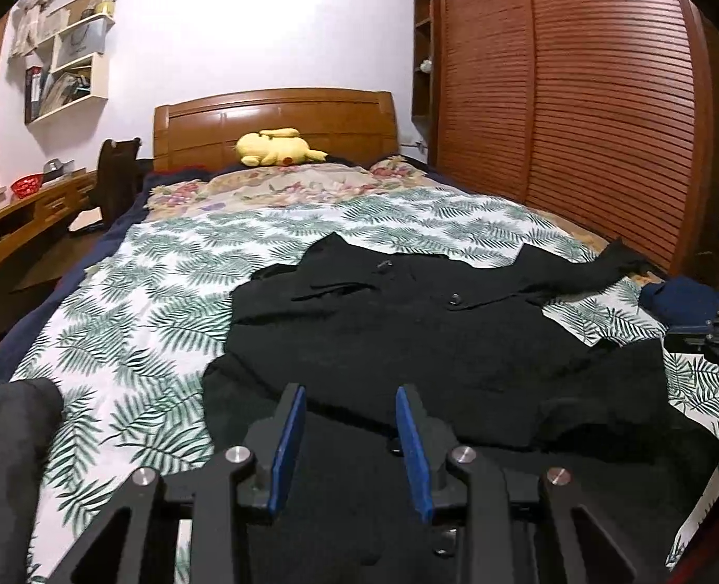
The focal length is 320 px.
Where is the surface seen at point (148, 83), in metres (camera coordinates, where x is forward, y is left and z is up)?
(1.304, 1.244, 1.279)

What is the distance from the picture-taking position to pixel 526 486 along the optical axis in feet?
0.214

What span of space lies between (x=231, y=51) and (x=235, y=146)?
657 millimetres

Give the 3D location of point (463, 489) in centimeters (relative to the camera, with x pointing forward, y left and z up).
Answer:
(6.6, -2.6, -4.9)

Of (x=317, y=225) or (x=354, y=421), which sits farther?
(x=317, y=225)

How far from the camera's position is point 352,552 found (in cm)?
15.3

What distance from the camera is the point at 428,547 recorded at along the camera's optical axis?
0.156 m

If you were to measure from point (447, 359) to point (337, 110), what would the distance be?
5.966ft

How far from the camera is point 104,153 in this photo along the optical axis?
81.8 centimetres

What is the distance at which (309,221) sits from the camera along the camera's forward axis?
86.2 centimetres

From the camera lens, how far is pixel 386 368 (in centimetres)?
33.7

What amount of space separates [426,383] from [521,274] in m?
0.293

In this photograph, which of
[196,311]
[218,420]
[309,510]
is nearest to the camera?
[309,510]

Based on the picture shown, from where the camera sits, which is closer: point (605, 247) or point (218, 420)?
point (218, 420)

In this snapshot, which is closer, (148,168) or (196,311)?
(196,311)

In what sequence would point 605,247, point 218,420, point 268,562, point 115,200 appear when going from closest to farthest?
1. point 268,562
2. point 218,420
3. point 605,247
4. point 115,200

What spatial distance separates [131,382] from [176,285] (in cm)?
25.7

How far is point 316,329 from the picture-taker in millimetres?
396

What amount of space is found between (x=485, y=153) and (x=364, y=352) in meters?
1.307

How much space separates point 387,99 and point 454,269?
175.6 cm

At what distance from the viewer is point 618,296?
496 mm

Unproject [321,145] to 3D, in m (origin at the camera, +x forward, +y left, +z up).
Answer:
(1.727, 0.217, 0.857)

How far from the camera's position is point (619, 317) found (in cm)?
44.7
